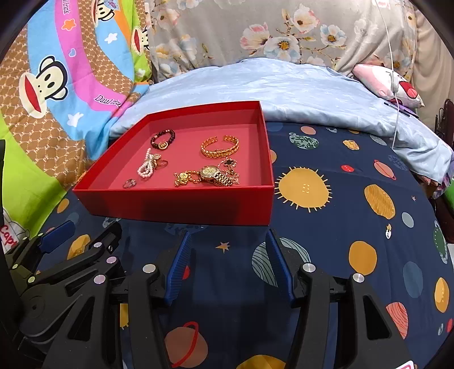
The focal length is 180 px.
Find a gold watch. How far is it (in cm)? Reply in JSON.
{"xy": [210, 173], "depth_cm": 20.1}
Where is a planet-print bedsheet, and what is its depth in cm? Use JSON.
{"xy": [350, 206], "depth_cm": 16.1}
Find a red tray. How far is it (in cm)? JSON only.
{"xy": [155, 199], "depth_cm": 14.7}
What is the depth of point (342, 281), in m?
0.067
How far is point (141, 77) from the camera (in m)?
0.693
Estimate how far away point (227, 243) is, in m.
0.150
